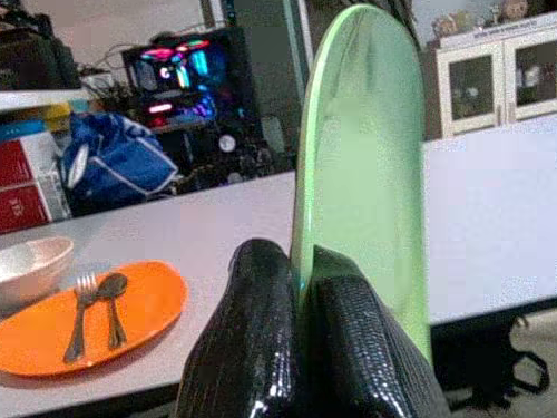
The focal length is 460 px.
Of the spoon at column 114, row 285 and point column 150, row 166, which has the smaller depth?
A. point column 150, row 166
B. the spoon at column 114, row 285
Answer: B. the spoon at column 114, row 285
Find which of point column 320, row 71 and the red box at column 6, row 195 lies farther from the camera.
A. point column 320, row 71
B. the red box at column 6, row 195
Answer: B. the red box at column 6, row 195
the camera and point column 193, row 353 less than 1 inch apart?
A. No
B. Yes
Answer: A. No
